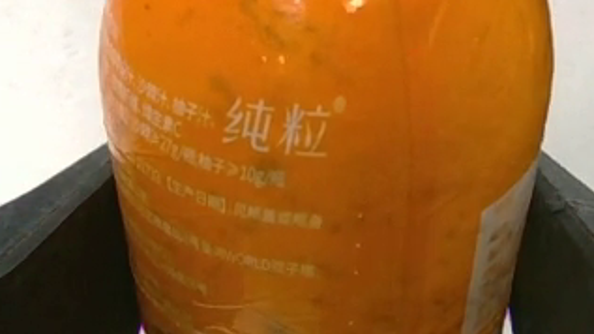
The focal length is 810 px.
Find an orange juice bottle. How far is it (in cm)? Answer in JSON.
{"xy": [317, 143], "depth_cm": 8.6}
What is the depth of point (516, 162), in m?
0.100
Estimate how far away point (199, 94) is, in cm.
8.6
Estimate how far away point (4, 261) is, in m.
0.086
